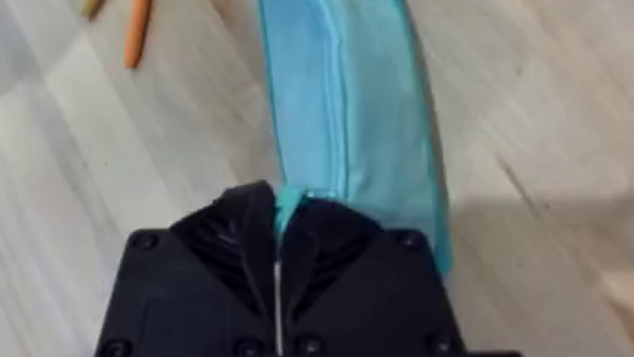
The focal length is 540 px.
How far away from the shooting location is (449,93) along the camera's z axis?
1.006 feet

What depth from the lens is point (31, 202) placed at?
379mm

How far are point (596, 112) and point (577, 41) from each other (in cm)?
3.9

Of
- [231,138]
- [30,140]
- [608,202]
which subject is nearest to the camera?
[608,202]

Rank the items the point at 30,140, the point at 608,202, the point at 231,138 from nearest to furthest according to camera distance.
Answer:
the point at 608,202
the point at 231,138
the point at 30,140

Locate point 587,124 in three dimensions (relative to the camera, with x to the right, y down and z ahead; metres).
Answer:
(0.139, -0.028, 0.289)

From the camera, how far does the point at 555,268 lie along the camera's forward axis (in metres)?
0.291

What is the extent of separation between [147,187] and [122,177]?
21mm

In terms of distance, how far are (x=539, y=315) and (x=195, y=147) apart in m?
0.221

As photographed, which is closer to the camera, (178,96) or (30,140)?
(178,96)

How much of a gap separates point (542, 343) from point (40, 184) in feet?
1.113

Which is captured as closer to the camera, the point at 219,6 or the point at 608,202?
the point at 608,202

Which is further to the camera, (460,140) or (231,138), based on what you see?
(231,138)

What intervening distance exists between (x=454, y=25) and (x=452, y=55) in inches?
0.66

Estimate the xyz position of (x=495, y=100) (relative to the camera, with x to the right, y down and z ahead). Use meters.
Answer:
(0.097, -0.043, 0.301)

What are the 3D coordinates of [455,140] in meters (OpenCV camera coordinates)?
(0.076, -0.021, 0.305)

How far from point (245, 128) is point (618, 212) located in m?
0.210

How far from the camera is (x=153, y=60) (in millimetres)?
357

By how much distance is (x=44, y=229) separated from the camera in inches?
14.76

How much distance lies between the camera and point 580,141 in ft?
0.950

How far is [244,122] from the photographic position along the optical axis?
338 mm

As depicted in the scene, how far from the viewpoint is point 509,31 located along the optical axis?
300mm

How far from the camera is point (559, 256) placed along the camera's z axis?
29.0 cm
